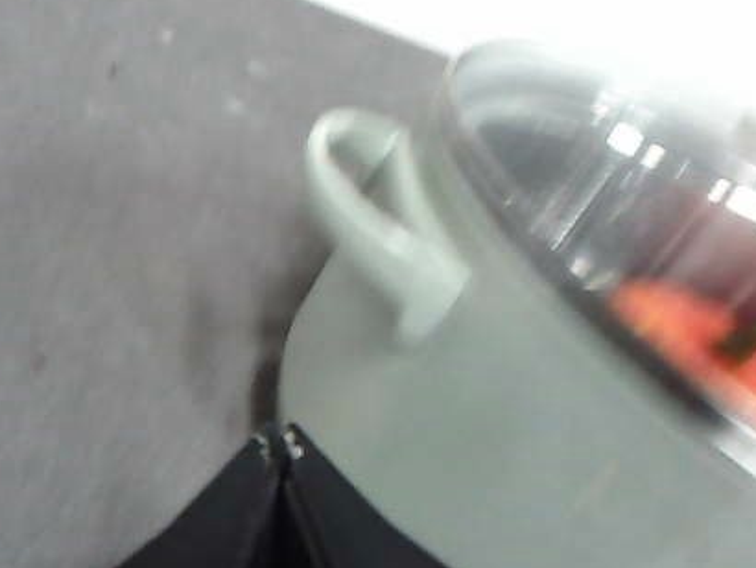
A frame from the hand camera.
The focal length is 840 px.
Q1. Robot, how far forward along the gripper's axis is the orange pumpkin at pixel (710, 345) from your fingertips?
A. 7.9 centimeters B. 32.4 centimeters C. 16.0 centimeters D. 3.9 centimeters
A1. C

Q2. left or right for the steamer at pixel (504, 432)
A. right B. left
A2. A

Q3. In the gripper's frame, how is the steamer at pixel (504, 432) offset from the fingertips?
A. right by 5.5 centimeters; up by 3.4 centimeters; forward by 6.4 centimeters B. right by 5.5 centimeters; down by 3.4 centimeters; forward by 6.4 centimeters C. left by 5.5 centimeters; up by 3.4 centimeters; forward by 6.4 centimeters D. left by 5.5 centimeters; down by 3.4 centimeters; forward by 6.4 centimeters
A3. B

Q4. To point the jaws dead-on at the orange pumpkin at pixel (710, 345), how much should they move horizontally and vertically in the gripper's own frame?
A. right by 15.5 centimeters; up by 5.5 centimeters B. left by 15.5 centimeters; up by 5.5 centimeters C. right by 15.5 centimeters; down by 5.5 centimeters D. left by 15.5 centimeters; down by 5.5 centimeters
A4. C

